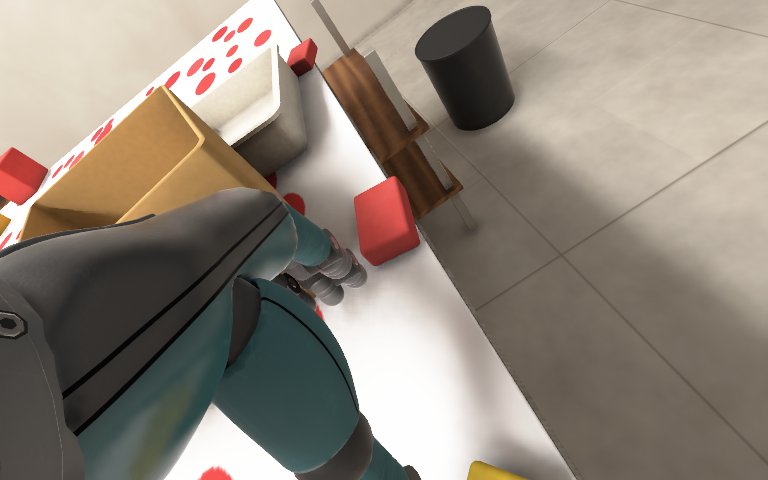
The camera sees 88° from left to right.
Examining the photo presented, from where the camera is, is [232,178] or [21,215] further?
[21,215]

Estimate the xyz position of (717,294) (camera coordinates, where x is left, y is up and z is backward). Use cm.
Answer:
(-67.5, -11.0, -80.8)

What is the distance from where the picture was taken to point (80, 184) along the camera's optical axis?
31.7 cm

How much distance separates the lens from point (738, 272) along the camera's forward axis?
2.661 ft

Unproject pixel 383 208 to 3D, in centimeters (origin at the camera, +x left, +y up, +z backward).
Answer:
(0.0, 2.0, -25.5)

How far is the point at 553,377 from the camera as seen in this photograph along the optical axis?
87.5 cm

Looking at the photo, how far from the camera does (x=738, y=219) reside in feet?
2.84

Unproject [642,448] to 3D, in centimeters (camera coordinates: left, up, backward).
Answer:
(-47.5, -38.3, -73.3)

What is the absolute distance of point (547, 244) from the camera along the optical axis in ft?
3.49

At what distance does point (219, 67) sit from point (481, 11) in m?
0.92

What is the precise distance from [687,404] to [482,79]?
1.04m

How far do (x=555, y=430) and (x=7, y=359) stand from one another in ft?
3.10

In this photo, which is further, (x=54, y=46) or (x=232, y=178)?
(x=54, y=46)

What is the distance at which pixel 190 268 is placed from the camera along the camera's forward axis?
7.3cm

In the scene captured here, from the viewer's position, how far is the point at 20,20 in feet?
6.40

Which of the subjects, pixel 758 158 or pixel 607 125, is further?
pixel 607 125

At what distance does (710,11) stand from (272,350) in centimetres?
170.1

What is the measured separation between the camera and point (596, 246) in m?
0.99

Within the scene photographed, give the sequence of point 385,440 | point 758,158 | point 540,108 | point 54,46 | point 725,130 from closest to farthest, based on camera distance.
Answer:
point 385,440 → point 758,158 → point 725,130 → point 540,108 → point 54,46

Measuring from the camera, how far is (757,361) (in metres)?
0.72

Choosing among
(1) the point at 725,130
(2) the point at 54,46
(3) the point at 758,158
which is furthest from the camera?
(2) the point at 54,46

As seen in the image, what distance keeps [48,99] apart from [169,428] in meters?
2.90

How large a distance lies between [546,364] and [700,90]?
2.863 feet
